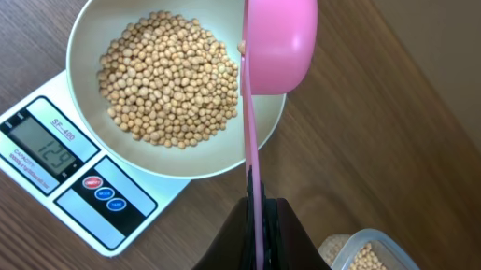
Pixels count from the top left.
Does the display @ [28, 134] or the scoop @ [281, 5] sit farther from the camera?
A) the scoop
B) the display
B
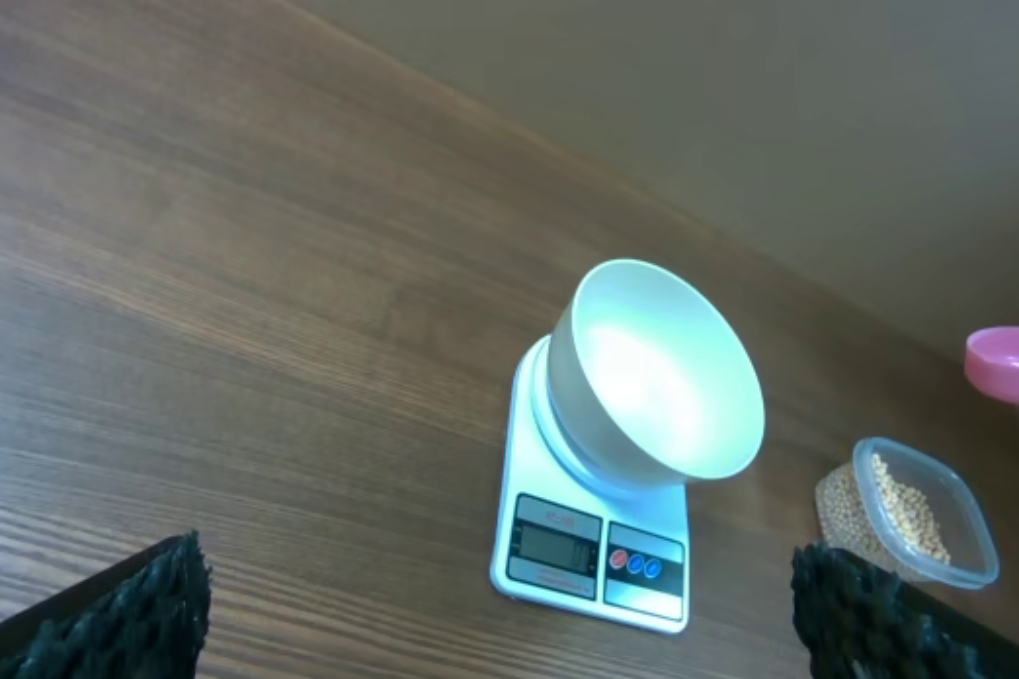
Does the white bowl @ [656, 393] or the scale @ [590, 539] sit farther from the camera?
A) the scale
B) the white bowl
B
